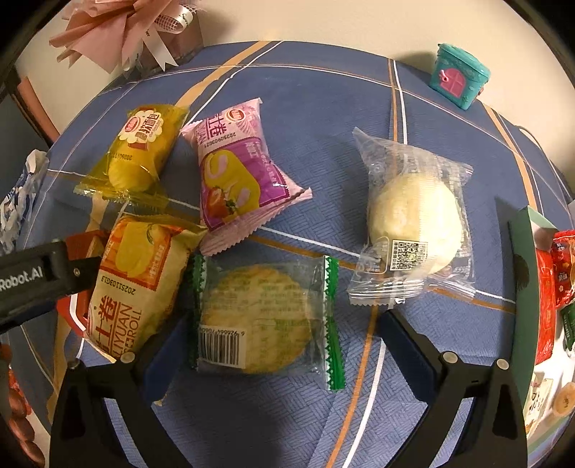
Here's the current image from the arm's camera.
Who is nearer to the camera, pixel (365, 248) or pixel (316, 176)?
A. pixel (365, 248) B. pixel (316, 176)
A

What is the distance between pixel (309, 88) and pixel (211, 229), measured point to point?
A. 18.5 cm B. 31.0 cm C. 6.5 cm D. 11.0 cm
A

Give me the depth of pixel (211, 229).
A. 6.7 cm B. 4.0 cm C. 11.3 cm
C

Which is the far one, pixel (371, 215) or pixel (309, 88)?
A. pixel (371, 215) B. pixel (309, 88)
B

